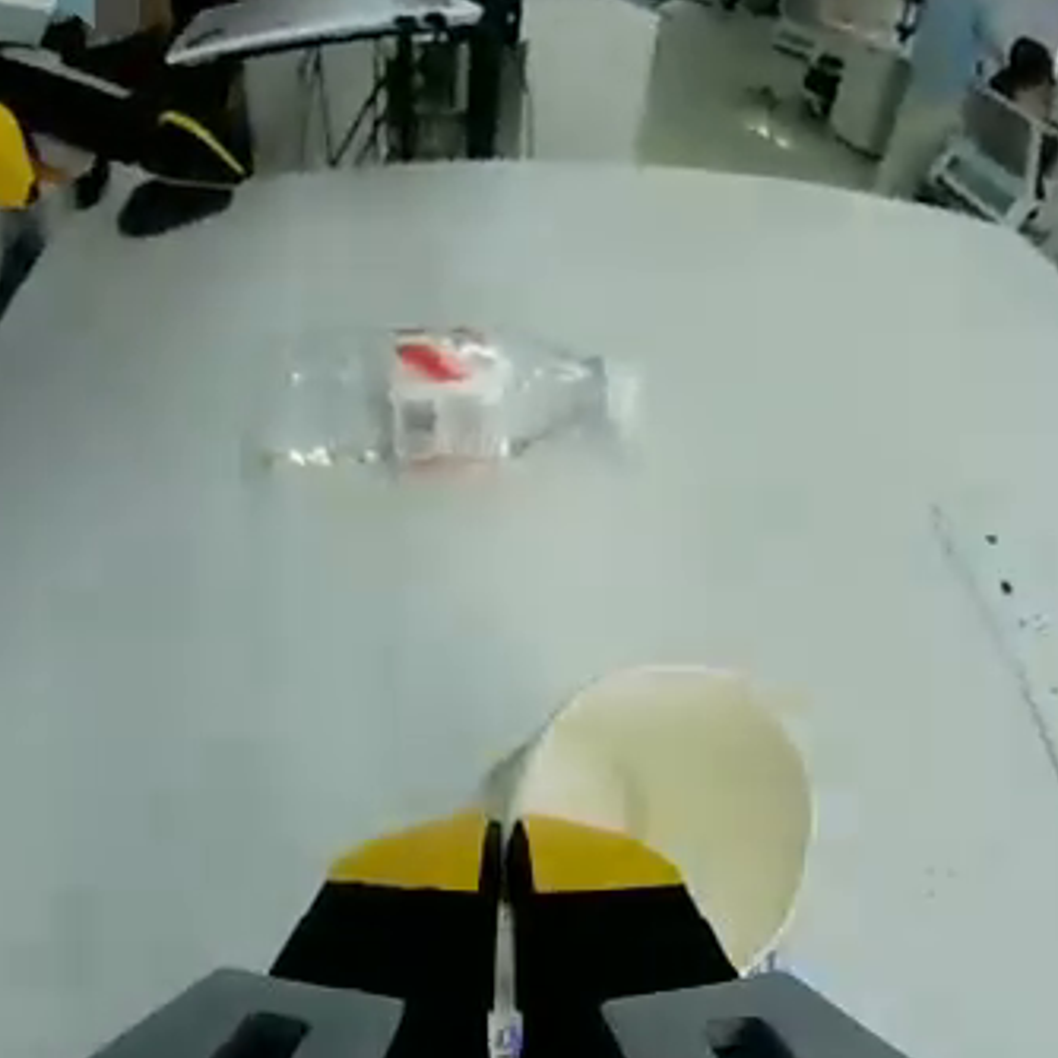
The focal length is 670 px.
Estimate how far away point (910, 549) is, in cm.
30.0
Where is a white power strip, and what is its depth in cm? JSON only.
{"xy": [977, 543], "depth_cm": 30.6}
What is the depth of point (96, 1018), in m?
0.15
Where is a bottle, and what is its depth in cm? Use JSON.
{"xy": [407, 400], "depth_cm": 27.8}
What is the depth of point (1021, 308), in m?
0.52
